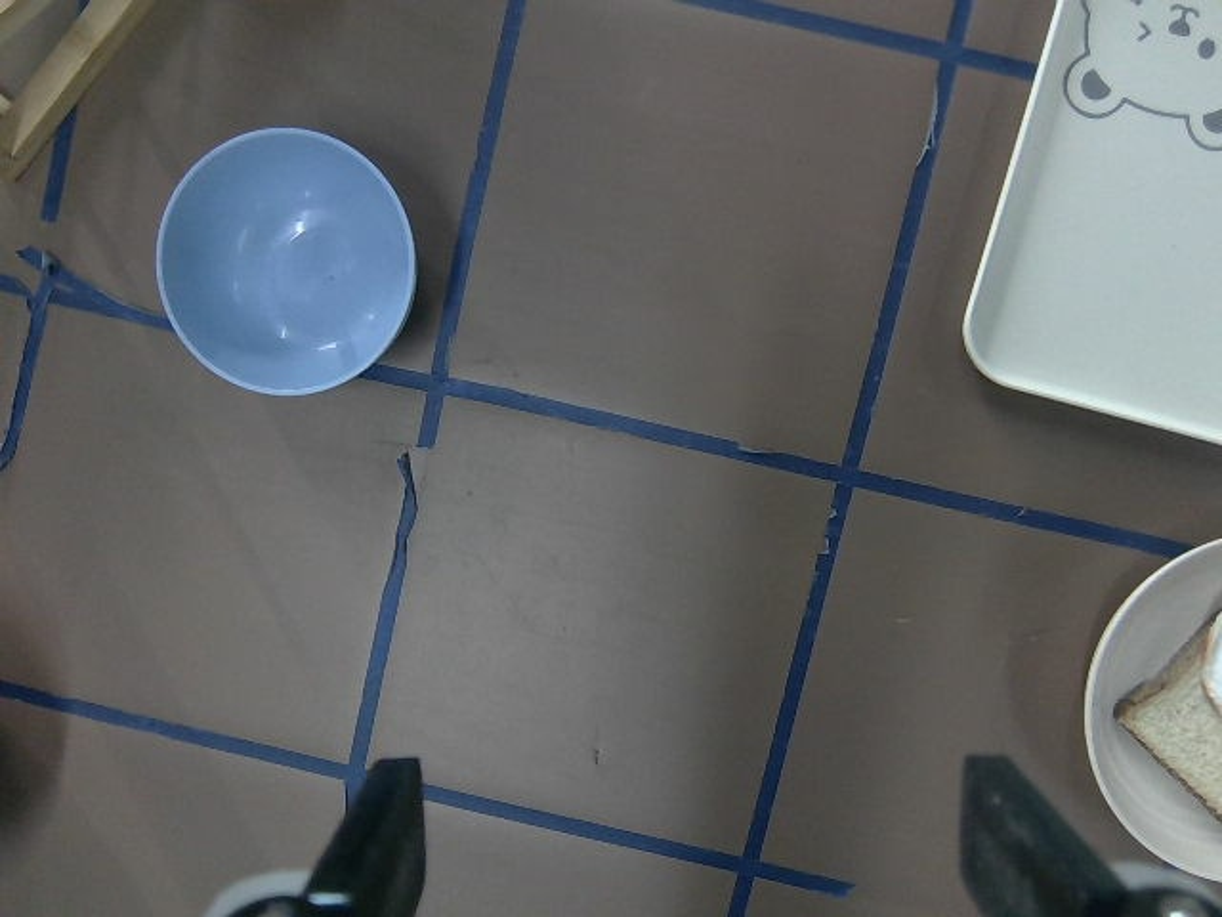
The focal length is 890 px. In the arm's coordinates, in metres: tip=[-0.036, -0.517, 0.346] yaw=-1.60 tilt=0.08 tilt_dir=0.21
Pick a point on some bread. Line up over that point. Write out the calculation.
Bread: at (1169, 711)
Going straight down, the gripper lands at: (656, 542)
Offset right in the picture ≈ 0.282 m
Offset up in the picture ≈ -0.098 m
Picture right, in the arm's axes = (cos(yaw), sin(yaw)) = (cos(-1.60), sin(-1.60)) = (-0.029, -1.000)
Picture up, in the arm's axes = (-sin(yaw), cos(yaw)) = (1.000, -0.029)
Move = offset right × picture right + offset up × picture up = 0.282 × (-0.029, -1.000) + (-0.098) × (1.000, -0.029) = (-0.106, -0.279) m
New position = tip + move = (-0.036, -0.517) + (-0.106, -0.279) = (-0.142, -0.796) m
Distance to move = √((-0.106)² + (-0.279)²) = 0.298 m
Lined up already (within 0.02 m)? 0.298 ≥ 0.02, so no
